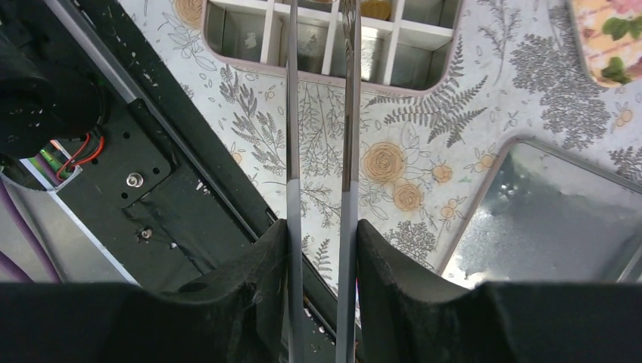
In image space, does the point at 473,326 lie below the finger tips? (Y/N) Y.
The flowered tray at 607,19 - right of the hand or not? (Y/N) Y.
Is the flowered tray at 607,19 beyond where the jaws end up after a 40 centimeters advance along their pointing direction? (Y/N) N.
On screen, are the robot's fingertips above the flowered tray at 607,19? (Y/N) N.
